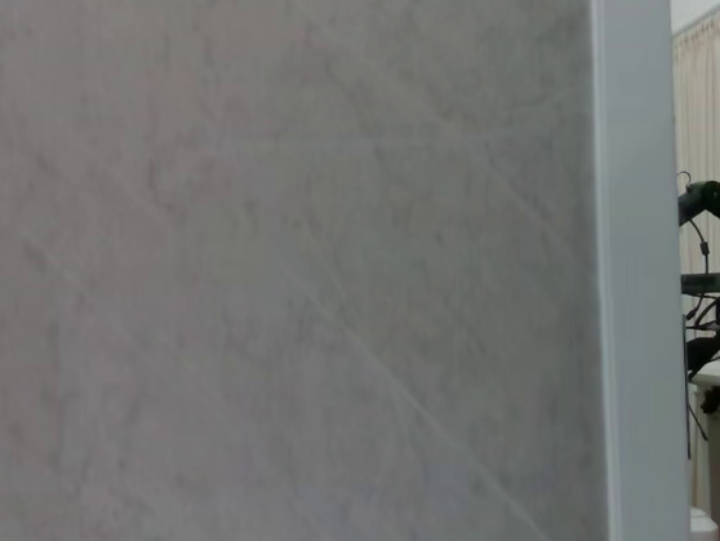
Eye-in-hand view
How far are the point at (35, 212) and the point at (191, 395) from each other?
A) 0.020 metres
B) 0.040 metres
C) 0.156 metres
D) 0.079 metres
C

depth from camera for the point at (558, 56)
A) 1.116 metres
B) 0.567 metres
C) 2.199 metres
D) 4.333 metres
B

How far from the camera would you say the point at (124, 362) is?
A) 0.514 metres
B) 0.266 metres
A

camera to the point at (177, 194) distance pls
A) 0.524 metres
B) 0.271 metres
A

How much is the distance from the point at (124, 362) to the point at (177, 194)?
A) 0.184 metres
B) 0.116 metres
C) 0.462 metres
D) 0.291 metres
B

